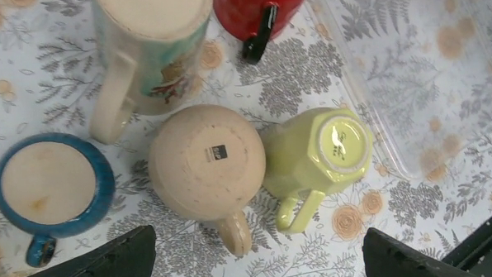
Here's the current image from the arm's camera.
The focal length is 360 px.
Q1. Compared with the spot now at the image centre, does the blue mug at pixel (52, 183) slip out of the picture later or earlier when the camera turns left?
A1. later

Q2. Suppose the blue mug at pixel (52, 183) is to be moved into the tall patterned mug at pixel (150, 38)'s column of the photo. Is the needed shift toward the left?
A2. no

Q3. Reading across the image the way English is read, which one comes earlier, the tall patterned mug at pixel (150, 38) or the yellow-green mug at pixel (319, 150)?
A3. the tall patterned mug

Q4. Seen from the camera, does reaching the beige mug at pixel (206, 161) from its right put the hand between the yellow-green mug at pixel (319, 150) and the beige mug at pixel (206, 161)?
A4. yes

